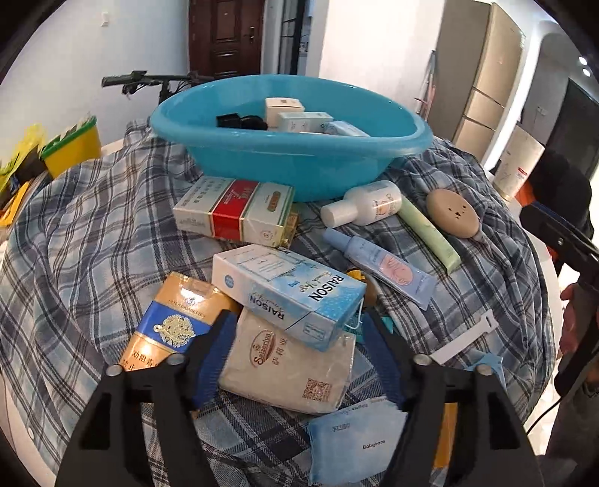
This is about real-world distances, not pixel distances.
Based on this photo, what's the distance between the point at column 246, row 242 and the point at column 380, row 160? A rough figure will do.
Close to 6 inches.

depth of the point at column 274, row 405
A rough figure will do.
Looks like 4 inches.

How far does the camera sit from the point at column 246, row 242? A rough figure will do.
Its depth is about 7 inches.

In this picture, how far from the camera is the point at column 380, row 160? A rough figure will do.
Looks like 8 inches.

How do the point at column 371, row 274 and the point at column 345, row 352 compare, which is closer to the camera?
The point at column 345, row 352 is in front.

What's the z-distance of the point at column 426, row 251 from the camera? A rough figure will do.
Approximately 9 inches.

